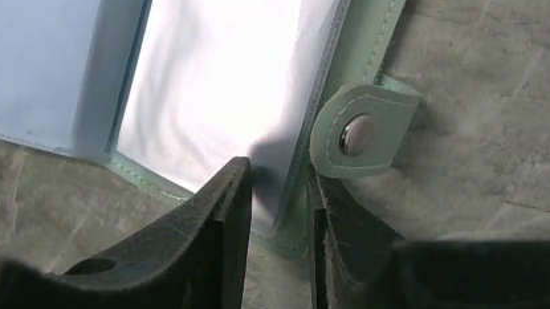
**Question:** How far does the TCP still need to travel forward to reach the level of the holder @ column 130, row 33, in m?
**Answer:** 0.036 meters

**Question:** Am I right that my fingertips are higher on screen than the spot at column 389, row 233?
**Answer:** Yep

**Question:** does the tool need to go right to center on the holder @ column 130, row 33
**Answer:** Nope

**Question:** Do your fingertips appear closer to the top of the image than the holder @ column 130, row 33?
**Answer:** Nope

